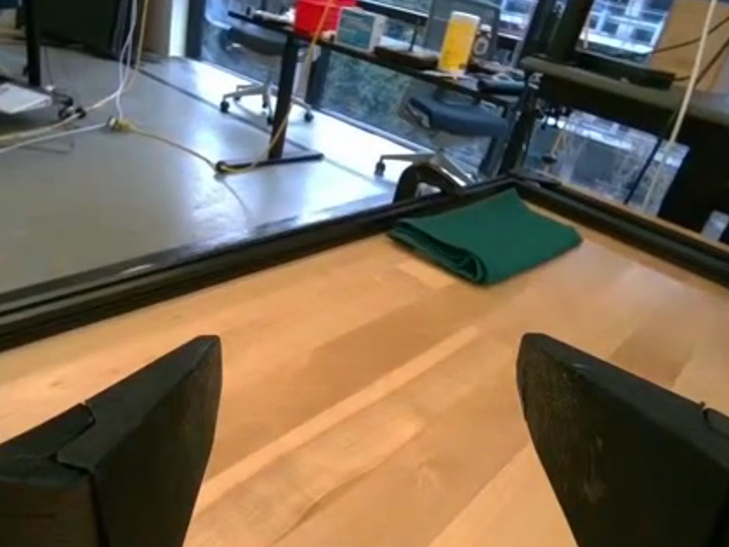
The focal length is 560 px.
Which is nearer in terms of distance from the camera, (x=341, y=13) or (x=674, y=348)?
(x=674, y=348)

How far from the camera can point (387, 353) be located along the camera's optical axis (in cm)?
41.2

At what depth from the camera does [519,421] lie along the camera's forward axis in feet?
1.251

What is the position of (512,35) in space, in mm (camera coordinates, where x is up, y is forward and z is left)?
(1274, 3082, -786)

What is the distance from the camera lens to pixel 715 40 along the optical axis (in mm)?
1041

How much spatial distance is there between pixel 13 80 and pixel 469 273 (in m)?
3.346

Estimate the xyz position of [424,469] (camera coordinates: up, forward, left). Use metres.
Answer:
(-0.111, 0.323, -0.033)

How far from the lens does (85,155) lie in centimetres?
262.0

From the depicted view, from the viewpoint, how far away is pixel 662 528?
73 millimetres

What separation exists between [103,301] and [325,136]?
3343 mm

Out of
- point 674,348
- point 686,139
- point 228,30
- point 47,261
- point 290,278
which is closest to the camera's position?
point 290,278

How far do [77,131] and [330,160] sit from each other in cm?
139.5

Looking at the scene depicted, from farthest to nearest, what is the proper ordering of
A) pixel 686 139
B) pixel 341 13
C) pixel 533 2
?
pixel 533 2
pixel 341 13
pixel 686 139

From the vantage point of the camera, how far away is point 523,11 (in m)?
3.015

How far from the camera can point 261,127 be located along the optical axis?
3505 millimetres

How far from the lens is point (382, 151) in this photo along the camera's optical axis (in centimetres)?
351.5

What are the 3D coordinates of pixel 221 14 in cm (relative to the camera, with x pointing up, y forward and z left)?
(197.8, 418.1, 109.8)

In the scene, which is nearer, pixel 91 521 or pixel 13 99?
pixel 91 521

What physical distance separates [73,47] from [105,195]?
252.7 cm

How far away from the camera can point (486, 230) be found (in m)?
0.631

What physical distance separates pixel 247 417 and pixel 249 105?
12.125 ft

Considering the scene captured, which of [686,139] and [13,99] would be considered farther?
[13,99]

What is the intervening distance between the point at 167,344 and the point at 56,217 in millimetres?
2025
